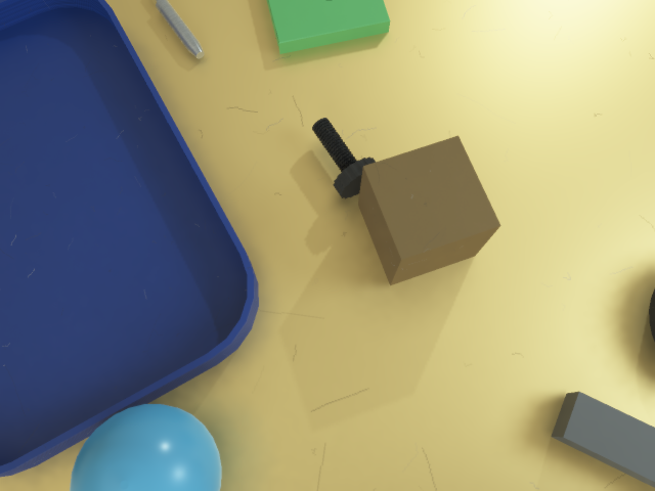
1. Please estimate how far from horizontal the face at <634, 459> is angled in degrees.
0
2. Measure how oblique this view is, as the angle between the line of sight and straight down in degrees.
18
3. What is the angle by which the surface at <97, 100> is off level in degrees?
0
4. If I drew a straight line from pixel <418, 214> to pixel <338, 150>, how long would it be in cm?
6
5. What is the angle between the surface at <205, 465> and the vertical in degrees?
26
